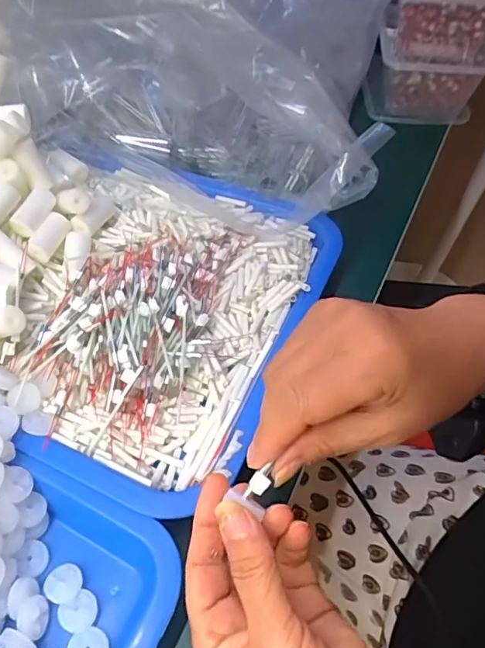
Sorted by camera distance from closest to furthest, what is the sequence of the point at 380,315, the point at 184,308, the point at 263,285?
the point at 380,315, the point at 184,308, the point at 263,285

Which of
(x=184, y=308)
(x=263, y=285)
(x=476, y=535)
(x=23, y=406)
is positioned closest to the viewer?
(x=23, y=406)

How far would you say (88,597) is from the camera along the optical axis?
0.269 m

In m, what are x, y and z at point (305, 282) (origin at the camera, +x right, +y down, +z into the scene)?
(0.048, -0.032, 0.393)

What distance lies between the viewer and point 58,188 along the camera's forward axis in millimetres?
410

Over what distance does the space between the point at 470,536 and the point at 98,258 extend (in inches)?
15.66

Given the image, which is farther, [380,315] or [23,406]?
[23,406]

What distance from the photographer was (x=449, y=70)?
1.809 ft

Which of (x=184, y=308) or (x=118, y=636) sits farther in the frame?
(x=184, y=308)

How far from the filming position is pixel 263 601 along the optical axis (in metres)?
0.203

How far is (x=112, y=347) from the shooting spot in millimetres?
324

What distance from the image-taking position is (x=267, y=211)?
17.84 inches

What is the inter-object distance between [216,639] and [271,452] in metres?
0.086

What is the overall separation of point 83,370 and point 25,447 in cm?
6.1

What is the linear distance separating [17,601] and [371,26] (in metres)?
0.662

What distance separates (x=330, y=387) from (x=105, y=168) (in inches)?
14.30

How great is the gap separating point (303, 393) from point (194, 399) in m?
0.140

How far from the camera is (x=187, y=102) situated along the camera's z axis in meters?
0.489

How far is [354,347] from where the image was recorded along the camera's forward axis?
229mm

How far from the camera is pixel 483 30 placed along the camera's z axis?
561 mm

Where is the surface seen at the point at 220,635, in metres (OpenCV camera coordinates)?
(-0.011, 0.140, 0.221)

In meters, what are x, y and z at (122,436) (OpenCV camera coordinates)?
(-0.080, 0.074, 0.318)

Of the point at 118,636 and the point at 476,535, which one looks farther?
the point at 476,535
